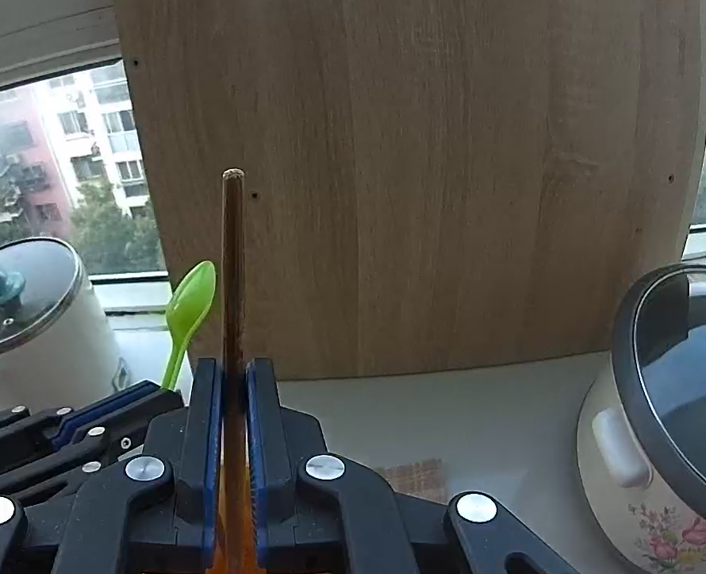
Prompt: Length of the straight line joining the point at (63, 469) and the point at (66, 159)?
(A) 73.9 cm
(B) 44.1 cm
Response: B

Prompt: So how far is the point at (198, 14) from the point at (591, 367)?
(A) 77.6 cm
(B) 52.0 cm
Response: B

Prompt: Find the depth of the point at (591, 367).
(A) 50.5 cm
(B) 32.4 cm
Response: A

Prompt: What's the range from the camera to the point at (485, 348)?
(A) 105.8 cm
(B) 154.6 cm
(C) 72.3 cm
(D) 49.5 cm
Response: D

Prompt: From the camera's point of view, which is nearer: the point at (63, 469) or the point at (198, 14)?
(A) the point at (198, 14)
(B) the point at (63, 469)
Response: B

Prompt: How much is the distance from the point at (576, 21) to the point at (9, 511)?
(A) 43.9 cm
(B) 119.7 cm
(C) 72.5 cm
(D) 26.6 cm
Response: A

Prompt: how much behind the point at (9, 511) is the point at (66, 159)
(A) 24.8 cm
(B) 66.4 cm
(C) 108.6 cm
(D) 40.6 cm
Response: D

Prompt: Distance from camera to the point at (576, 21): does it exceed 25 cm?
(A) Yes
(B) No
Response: A

